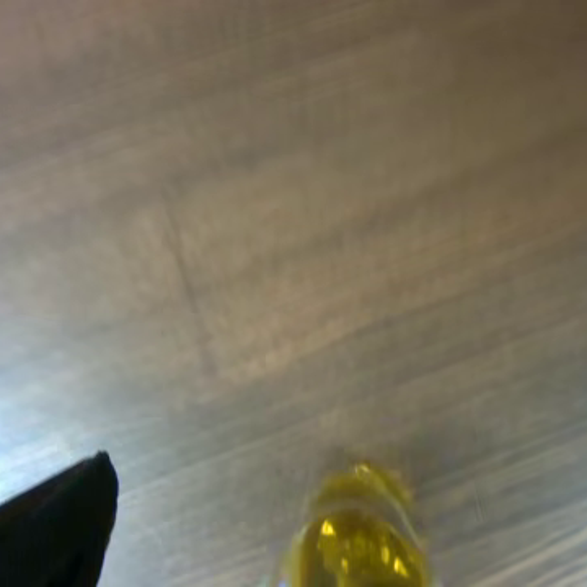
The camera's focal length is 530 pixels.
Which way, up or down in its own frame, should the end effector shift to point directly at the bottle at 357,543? Shift down.
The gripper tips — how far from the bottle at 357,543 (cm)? Distance is 14.9 centimeters.
